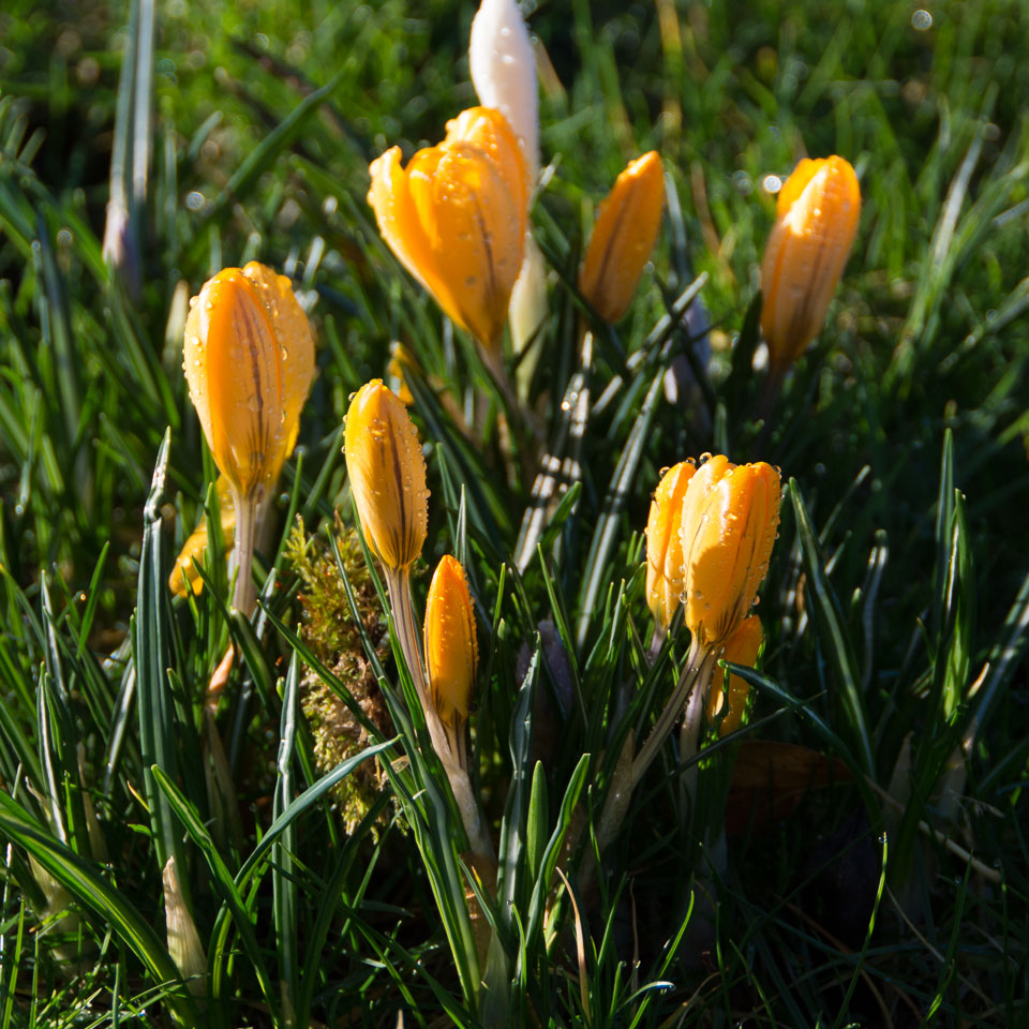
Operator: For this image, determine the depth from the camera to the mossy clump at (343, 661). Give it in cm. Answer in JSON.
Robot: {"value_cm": 29.3}
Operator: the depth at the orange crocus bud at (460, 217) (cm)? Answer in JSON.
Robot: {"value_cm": 30.3}
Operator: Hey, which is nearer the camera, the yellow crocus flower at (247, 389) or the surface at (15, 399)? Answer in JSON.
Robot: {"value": "yellow crocus flower at (247, 389)"}
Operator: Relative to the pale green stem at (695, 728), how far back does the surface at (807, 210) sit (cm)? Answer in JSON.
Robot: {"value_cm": 5.1}
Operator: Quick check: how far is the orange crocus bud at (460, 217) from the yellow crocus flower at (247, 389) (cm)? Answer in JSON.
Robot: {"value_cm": 5.4}
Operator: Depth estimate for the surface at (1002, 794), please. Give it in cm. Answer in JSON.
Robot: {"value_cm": 31.1}
